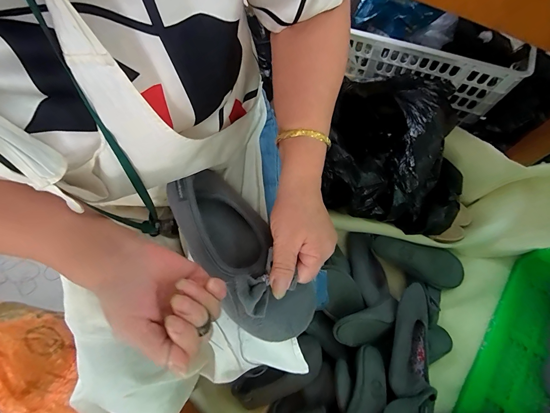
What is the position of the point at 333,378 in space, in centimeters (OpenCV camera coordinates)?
(13.1, 38.3, 64.2)

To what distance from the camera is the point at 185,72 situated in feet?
0.65

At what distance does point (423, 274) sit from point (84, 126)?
0.77m

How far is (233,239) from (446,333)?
0.67m

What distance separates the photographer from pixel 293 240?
0.28m

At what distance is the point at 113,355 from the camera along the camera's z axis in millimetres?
337

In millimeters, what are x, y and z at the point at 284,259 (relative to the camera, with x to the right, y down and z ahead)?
(10, 52, 285)

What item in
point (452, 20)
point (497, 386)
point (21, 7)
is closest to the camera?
point (21, 7)

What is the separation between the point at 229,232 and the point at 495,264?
0.81 metres

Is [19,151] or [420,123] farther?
[420,123]

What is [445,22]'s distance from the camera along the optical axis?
2.650ft

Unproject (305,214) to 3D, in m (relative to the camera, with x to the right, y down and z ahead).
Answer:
(0.030, 0.008, 0.283)

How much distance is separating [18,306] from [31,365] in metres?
0.18

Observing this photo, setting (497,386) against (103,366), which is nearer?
(103,366)

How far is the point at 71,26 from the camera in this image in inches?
5.75

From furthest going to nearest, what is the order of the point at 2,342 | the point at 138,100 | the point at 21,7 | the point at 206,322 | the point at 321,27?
the point at 2,342, the point at 321,27, the point at 206,322, the point at 138,100, the point at 21,7

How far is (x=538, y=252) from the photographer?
2.474ft

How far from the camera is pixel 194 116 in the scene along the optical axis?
241mm

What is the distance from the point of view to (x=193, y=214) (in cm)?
32.2

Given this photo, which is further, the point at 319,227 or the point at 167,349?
the point at 319,227

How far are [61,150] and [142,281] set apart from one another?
121mm

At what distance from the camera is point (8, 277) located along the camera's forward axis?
2.694ft

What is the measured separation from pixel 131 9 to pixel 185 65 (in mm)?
42
